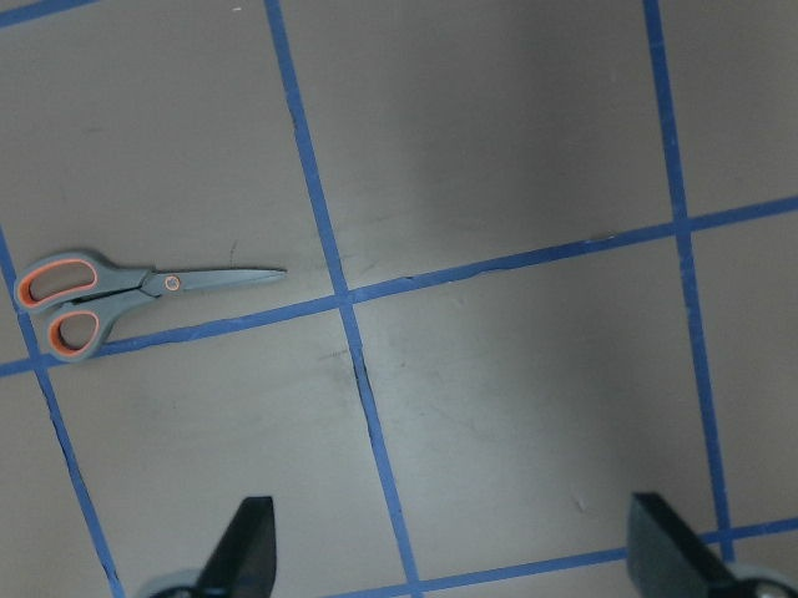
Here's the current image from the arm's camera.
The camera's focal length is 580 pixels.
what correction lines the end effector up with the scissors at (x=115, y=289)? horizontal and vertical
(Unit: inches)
Shift it 8.8in left and 1.5in up.
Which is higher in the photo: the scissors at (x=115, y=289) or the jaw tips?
In the photo, the scissors at (x=115, y=289) appears higher than the jaw tips.
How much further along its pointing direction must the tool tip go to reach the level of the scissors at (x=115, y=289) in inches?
Around 10.6in forward.
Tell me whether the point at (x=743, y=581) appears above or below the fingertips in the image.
The point at (x=743, y=581) appears below the fingertips in the image.
